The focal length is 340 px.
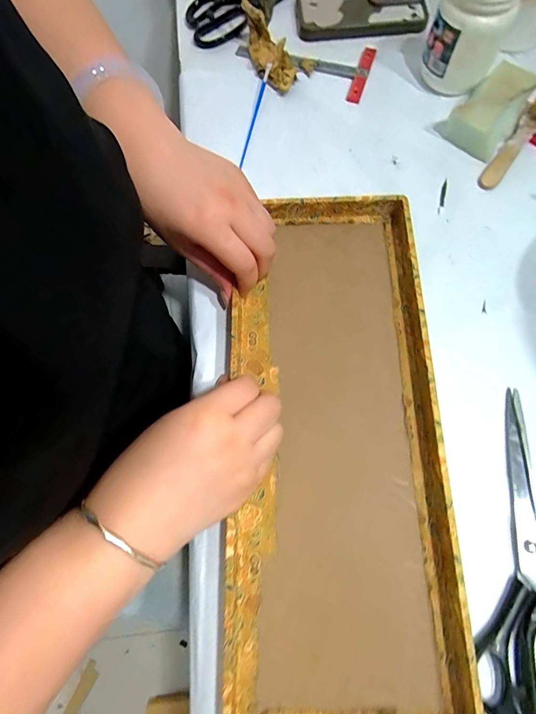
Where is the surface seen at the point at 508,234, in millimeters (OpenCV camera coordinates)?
(244, -123, 337)

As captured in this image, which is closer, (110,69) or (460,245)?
(110,69)

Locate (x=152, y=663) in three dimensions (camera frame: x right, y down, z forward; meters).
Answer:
(-0.290, 0.776, 0.853)

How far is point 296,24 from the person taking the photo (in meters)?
0.455

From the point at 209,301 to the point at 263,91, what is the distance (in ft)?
0.919

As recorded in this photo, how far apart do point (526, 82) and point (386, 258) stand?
0.828 ft

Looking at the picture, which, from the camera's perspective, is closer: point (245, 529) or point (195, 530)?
point (195, 530)

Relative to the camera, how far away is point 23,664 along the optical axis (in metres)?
0.173

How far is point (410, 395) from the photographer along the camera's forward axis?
0.973ft

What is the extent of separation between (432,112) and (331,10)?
0.681 ft

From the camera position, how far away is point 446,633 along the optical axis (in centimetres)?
24.4

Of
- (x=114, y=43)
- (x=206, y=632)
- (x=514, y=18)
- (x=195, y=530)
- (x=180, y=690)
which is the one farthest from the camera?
(x=180, y=690)

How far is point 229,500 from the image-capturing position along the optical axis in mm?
222

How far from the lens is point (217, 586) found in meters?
0.269

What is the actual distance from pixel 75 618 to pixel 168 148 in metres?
0.314

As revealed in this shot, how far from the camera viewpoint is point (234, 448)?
0.725 ft

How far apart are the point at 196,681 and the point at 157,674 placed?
2.734 feet

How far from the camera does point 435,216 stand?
14.18 inches

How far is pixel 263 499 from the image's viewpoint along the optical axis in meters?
0.280

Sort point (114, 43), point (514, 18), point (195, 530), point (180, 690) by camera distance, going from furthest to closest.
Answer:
point (180, 690)
point (514, 18)
point (114, 43)
point (195, 530)

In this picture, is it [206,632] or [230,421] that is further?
[206,632]

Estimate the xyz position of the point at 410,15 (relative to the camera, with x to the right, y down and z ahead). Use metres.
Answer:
(0.181, -0.432, 0.431)

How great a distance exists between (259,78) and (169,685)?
125.2 cm
